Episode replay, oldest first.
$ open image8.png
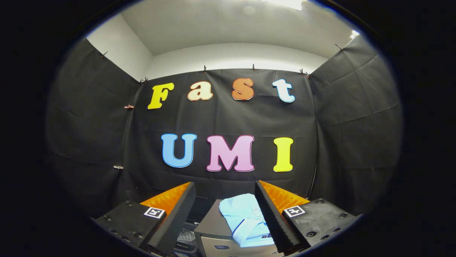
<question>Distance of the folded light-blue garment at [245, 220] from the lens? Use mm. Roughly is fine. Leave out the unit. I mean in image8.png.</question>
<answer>288</answer>
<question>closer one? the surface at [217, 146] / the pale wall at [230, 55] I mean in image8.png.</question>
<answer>surface at [217, 146]</answer>
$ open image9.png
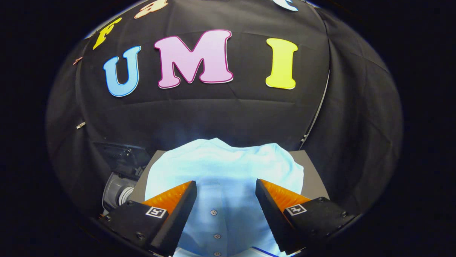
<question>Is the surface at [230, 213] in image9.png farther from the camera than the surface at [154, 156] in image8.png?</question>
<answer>no</answer>
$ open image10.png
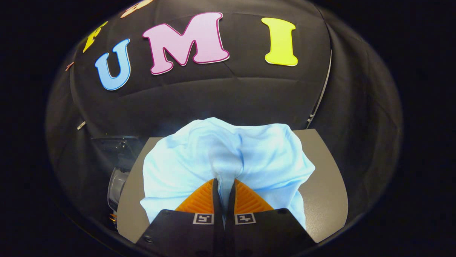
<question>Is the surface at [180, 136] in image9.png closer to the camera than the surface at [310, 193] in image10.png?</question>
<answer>no</answer>
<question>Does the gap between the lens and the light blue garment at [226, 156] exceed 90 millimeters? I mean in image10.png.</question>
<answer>yes</answer>
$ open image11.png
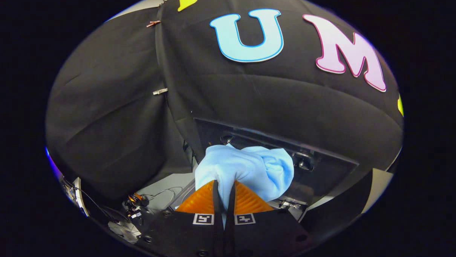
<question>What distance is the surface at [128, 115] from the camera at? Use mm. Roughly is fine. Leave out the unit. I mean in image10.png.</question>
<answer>575</answer>
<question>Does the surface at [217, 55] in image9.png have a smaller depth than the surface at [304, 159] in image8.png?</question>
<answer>yes</answer>
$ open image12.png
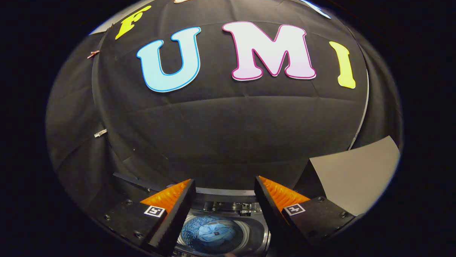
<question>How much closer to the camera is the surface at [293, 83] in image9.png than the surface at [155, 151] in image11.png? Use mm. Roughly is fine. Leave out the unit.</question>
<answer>402</answer>
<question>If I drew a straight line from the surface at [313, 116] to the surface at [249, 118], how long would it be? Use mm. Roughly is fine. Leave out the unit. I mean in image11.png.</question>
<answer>317</answer>
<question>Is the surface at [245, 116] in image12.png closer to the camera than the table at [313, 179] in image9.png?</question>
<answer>no</answer>
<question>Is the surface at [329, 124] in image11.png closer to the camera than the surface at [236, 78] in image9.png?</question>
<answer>yes</answer>
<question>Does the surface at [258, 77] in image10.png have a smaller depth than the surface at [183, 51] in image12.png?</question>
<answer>no</answer>
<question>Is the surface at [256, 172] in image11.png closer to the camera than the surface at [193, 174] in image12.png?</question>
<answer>yes</answer>
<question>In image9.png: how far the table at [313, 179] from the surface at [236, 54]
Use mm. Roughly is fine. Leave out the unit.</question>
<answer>563</answer>
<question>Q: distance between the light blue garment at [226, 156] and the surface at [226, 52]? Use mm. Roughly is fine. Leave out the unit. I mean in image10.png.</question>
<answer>465</answer>
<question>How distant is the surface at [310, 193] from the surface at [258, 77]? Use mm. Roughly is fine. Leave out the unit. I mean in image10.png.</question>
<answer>512</answer>
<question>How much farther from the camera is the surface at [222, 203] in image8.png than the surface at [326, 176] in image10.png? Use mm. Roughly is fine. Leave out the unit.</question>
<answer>315</answer>
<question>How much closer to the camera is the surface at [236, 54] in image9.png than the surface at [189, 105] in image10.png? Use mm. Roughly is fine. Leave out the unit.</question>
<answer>123</answer>
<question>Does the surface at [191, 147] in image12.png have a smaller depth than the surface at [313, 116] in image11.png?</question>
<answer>no</answer>
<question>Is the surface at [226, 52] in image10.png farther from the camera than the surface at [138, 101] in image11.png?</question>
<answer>no</answer>
